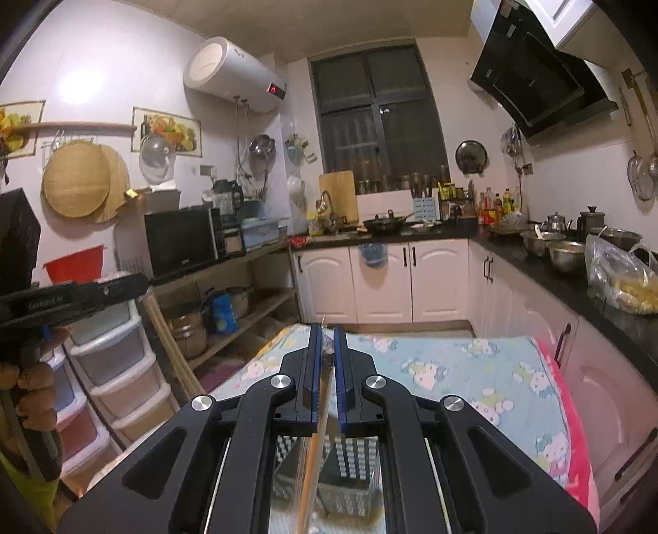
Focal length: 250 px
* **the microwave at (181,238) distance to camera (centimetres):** 95
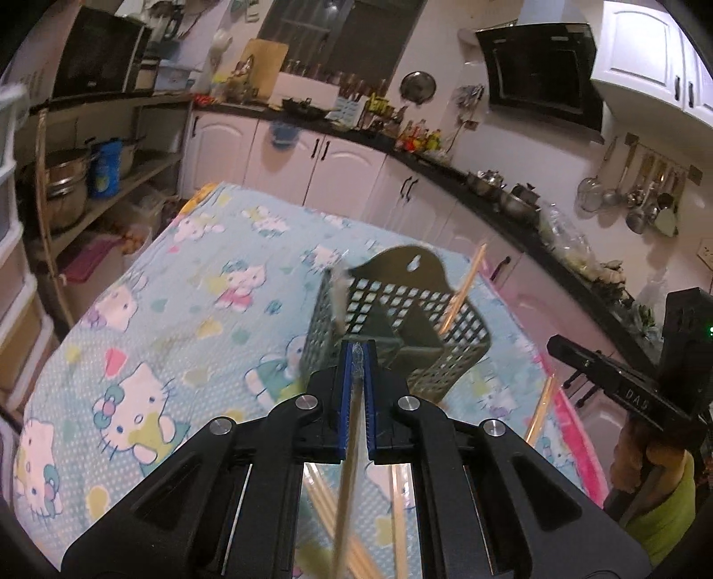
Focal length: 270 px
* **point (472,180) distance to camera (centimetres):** 94
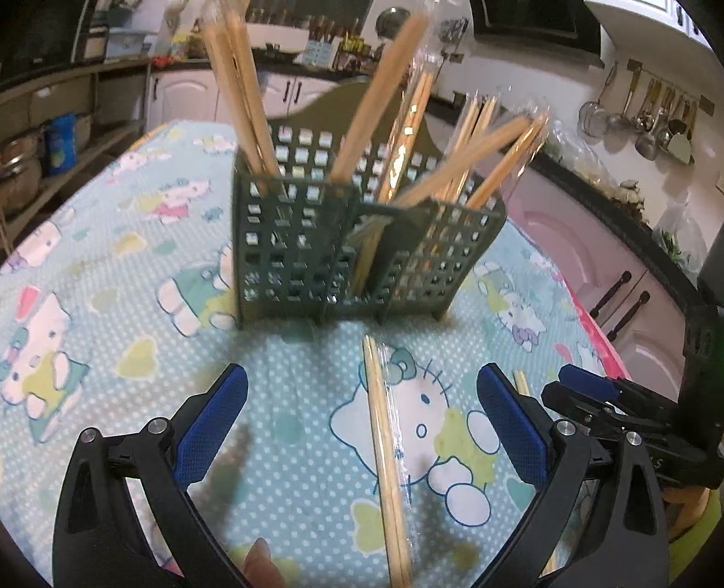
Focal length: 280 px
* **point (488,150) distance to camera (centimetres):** 12
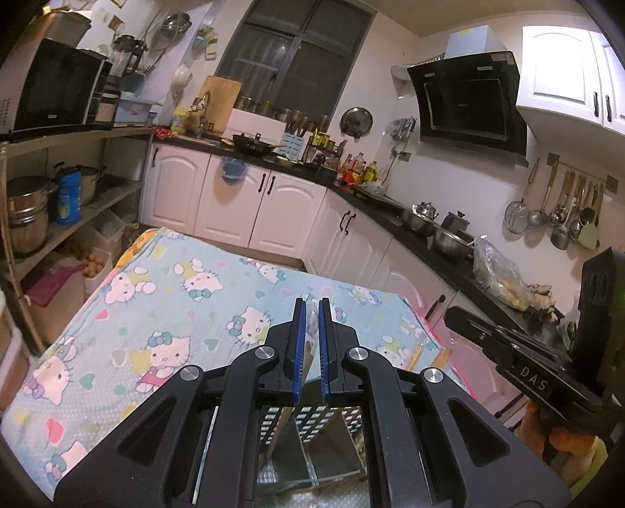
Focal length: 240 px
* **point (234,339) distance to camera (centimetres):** 36
